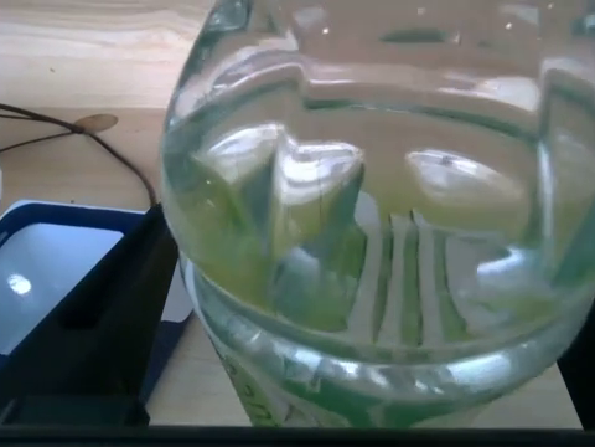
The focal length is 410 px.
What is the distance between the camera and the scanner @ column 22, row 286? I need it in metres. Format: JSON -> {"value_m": 0.181}
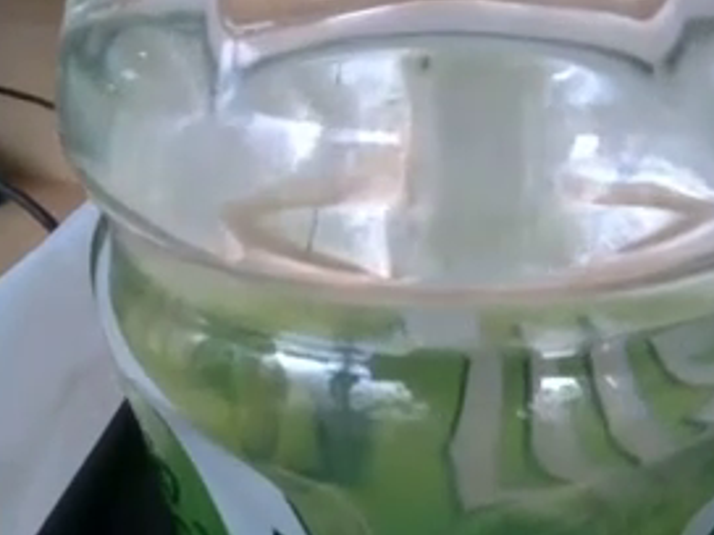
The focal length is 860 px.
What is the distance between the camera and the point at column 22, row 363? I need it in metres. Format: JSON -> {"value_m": 0.162}
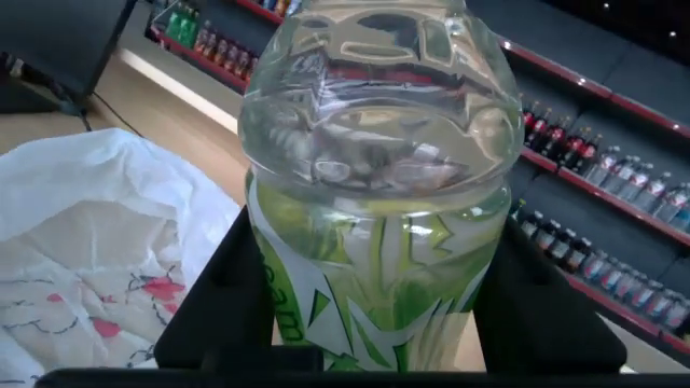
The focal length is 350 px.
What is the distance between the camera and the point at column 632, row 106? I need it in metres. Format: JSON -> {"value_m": 1.577}
